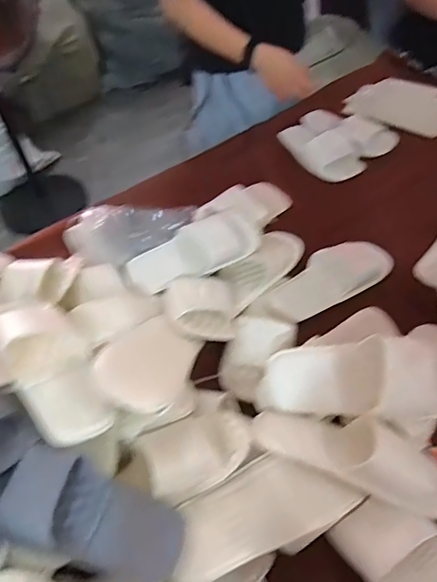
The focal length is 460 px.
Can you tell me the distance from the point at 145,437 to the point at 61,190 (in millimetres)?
1912

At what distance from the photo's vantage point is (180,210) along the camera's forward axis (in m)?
0.918

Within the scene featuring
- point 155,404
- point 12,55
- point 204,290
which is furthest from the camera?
point 12,55

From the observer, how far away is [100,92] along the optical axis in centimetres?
260.1

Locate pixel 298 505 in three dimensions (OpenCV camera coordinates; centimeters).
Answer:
(9.3, 24.9, 53.9)

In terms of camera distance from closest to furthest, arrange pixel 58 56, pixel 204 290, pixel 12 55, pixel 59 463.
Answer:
pixel 59 463
pixel 204 290
pixel 12 55
pixel 58 56

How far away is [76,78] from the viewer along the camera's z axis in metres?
2.395

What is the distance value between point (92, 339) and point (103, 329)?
0.026 metres

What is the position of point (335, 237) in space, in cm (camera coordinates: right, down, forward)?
(20.6, -9.4, 81.8)

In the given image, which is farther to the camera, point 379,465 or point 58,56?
point 58,56

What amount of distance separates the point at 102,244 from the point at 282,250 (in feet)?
1.037

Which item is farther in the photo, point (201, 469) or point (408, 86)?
point (408, 86)

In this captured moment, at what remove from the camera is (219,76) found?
1.104 m

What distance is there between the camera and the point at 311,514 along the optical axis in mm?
535

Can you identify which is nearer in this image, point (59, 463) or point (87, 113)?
point (59, 463)

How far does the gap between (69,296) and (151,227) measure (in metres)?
0.199

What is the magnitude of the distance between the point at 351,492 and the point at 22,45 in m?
2.079

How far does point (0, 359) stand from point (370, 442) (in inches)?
17.96

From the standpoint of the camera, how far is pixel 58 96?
237.0cm

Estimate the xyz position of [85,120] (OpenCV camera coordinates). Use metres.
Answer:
(-0.735, -0.948, 2.573)

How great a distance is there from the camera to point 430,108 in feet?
3.563

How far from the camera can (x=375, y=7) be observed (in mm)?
1742

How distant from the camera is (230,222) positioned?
2.598 feet
